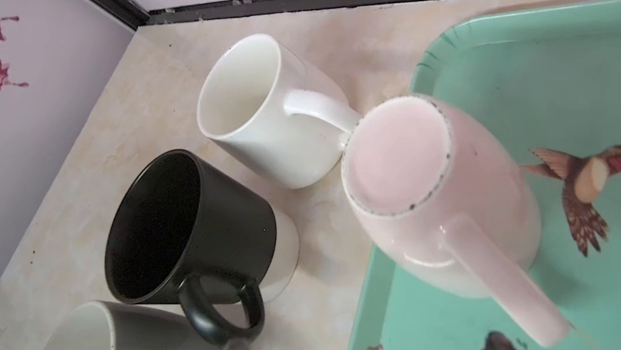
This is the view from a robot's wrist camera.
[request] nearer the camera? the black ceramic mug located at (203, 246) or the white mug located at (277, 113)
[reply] The black ceramic mug
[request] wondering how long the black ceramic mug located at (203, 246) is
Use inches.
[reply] Around 4.8 in
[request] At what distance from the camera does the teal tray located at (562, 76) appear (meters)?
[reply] Around 0.245 m
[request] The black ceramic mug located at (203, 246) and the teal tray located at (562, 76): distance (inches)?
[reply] Around 9.3 in
